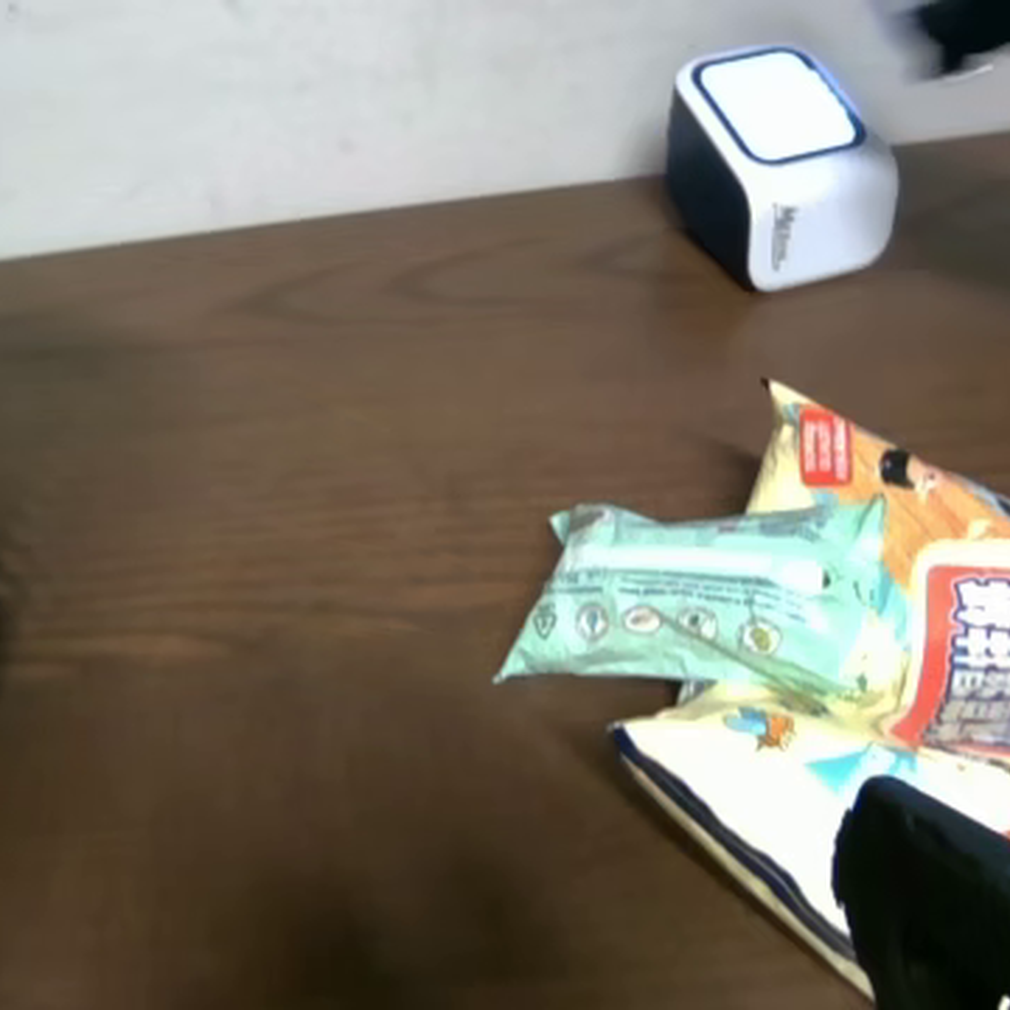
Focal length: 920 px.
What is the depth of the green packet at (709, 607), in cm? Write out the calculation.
Real span ≈ 10.7 cm
Edge pixels: (532, 613), (880, 603)
Span in the image = √((880 - 532)² + (613 - 603)²) = 348 px
Depth = focal length · real span / span in the image = 920 · 10.7 / 348 = 28.3 cm
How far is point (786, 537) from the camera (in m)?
0.291
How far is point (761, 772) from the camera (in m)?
0.232
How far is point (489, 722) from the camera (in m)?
0.316
